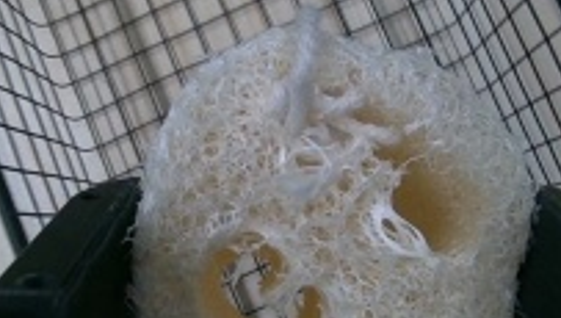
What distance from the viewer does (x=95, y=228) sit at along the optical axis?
78mm

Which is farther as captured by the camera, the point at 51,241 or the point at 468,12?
the point at 468,12

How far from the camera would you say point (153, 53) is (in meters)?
0.230

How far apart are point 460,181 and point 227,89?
0.031m

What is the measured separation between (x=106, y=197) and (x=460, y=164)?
4.9 centimetres

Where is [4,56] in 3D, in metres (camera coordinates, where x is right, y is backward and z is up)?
(-0.105, -0.227, 0.039)

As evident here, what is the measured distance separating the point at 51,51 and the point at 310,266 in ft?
0.628

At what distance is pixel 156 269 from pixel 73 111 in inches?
6.62

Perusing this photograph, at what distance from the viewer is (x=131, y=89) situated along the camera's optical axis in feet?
0.750

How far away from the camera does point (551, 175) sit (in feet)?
0.722

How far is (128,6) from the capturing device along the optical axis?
232 millimetres

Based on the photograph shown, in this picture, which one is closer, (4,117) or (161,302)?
(161,302)

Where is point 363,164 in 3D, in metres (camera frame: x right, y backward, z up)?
(0.010, -0.074, -0.001)

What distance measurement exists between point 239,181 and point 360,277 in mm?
19

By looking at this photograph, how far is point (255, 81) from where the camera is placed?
7.2 cm

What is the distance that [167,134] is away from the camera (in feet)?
0.243

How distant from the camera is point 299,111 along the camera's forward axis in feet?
0.236

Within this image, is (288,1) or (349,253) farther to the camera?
(288,1)

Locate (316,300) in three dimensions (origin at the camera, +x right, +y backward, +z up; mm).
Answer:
(5, -76, -18)

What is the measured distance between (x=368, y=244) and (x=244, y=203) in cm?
1.6

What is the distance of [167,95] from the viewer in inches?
8.96
